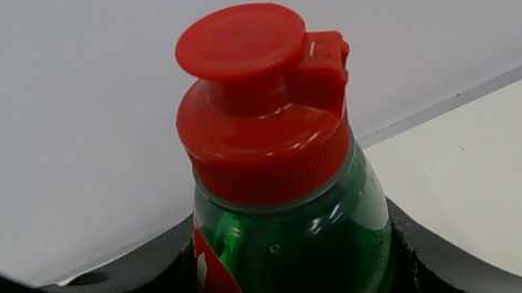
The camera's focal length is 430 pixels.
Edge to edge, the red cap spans 3.3 centimeters.
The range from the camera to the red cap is 7.7 centimeters.
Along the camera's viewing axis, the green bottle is 8.3 centimeters out.
